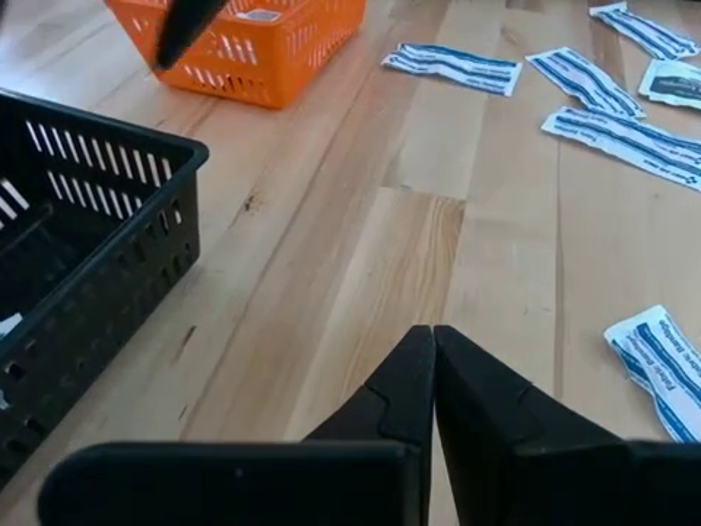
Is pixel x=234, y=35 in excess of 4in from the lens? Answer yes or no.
yes
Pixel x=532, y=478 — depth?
5.0cm
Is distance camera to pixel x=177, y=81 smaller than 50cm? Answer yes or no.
yes
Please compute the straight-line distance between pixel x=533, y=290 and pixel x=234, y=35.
20.0cm
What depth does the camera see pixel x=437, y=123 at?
27.7cm
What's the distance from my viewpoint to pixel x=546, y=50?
33.3cm
